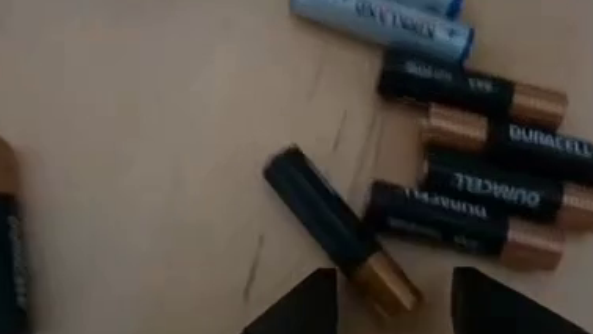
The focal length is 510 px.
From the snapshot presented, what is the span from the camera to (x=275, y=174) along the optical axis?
108 mm

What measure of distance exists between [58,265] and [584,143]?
0.386 feet

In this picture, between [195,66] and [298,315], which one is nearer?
[298,315]

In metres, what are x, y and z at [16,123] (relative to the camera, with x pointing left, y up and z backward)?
(0.062, 0.010, -0.121)

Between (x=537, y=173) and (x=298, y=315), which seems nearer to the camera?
(x=298, y=315)

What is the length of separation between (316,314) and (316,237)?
0.096ft

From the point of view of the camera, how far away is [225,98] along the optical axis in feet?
0.397

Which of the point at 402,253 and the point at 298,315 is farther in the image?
the point at 402,253

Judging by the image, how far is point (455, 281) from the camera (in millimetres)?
95

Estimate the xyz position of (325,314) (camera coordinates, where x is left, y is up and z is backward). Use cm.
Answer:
(-0.5, -2.5, -8.4)

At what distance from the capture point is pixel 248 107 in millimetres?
120

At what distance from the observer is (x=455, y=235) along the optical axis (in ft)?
0.342

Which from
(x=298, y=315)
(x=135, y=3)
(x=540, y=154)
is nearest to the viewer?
(x=298, y=315)

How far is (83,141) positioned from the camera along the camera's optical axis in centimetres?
11.9

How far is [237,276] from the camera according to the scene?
0.110 metres

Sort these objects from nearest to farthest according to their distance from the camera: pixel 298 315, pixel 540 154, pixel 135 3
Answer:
pixel 298 315 < pixel 540 154 < pixel 135 3

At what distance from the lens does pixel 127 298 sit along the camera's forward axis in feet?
0.360

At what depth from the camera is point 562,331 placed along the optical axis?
0.069m

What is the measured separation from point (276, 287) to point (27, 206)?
0.188 ft

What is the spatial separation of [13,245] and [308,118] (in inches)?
2.64

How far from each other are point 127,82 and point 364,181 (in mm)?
59

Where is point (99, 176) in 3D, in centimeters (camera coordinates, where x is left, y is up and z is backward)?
(4.3, -0.2, -11.7)
